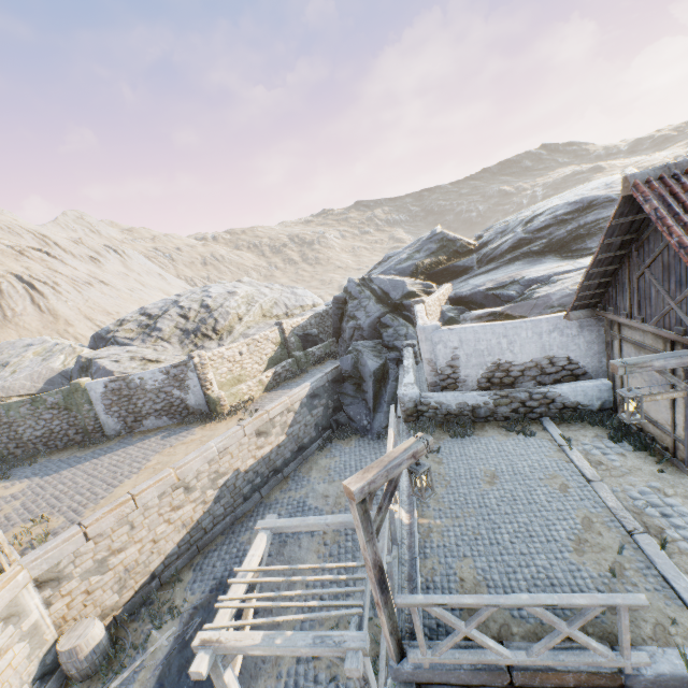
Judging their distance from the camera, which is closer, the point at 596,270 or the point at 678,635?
the point at 678,635

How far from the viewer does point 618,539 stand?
240 inches

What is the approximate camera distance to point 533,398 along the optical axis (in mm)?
10148

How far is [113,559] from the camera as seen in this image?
1072 cm

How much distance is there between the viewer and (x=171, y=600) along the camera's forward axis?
11.1 metres

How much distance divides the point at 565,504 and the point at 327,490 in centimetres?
971

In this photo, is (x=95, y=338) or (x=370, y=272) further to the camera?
(x=370, y=272)

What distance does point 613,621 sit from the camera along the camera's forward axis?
491cm

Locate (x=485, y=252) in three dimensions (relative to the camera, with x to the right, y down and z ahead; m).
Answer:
(9.88, -6.42, 24.03)

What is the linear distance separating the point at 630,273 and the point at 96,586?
16.4m

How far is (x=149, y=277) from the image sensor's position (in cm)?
7600

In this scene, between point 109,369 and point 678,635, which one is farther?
point 109,369

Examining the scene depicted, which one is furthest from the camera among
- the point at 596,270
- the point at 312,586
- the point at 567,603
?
the point at 312,586

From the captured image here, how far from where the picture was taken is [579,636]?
4332mm

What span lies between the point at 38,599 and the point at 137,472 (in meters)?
4.27

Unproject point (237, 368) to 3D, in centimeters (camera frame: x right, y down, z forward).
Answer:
(-579, 131, 1862)

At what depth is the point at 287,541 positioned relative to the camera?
1238cm

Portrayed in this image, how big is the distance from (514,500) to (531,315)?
7.89 metres

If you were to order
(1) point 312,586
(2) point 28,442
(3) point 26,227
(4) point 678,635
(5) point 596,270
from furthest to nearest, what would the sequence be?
(3) point 26,227 → (2) point 28,442 → (1) point 312,586 → (5) point 596,270 → (4) point 678,635

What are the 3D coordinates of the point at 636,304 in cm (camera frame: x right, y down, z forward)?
(618, -83, 725)

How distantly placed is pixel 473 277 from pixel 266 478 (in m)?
17.4

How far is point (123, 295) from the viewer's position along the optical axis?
182ft

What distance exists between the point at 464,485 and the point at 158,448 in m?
12.7
